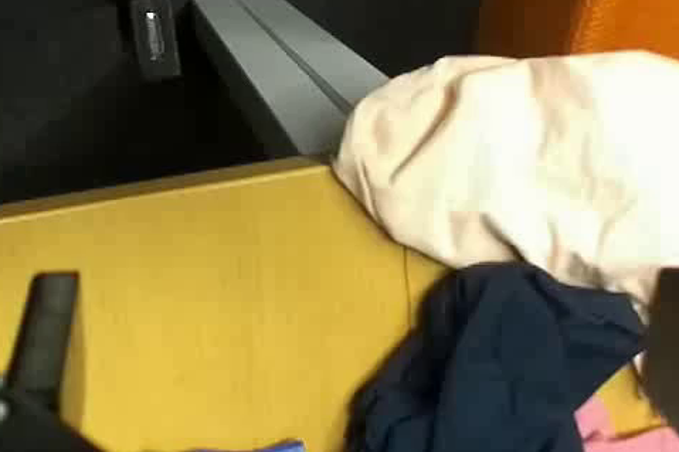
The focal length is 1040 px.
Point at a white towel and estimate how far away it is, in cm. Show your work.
Pixel: (590, 166)
Opposite edges: (578, 285), (635, 52)
Size in pixels = √((635 - 578)² + (285 - 52)²) = 240 px
Real size ≈ 15.3 cm
Distance = focal length × real size / size in pixels = 1040 × 15.3 / 240 = 66.3 cm
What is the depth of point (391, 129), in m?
0.663
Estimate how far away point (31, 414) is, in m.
0.115
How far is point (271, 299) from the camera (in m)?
0.691
